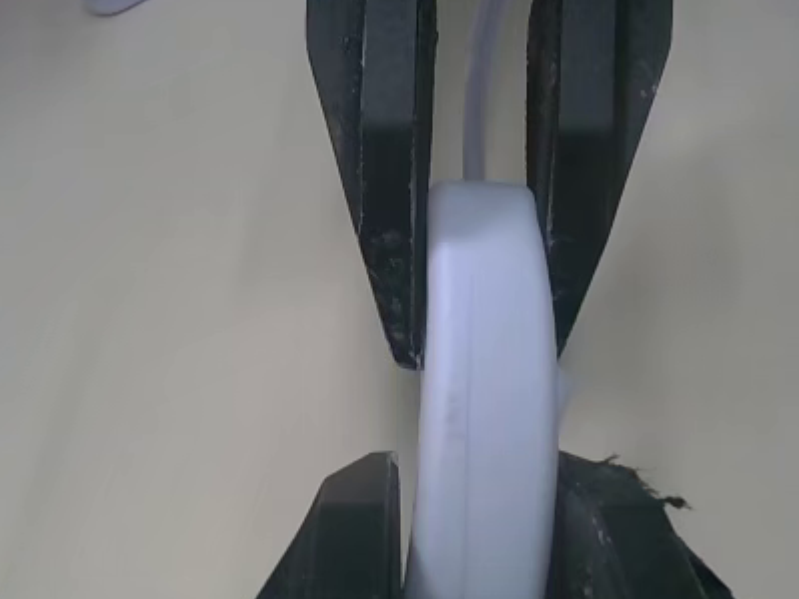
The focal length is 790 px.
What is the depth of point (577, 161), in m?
0.092
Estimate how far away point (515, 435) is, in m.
0.078
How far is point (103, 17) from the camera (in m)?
0.295
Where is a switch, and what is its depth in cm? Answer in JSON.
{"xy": [471, 465], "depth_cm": 7.7}
